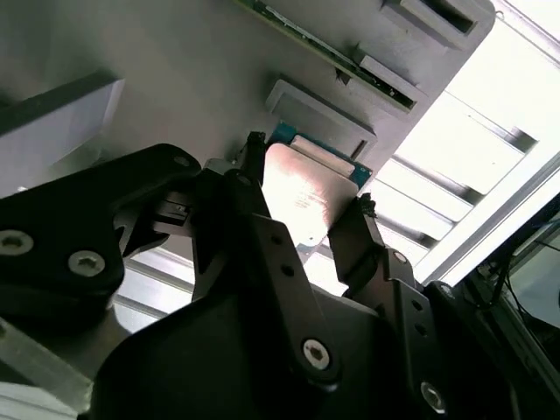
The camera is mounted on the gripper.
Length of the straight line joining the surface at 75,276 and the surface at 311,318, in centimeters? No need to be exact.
4 cm

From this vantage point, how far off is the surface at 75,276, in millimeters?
61 mm

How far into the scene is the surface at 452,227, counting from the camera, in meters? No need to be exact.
0.22 m

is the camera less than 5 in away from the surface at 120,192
yes

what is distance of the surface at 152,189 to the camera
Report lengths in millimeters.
92 mm

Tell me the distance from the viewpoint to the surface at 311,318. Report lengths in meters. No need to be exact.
0.07 m

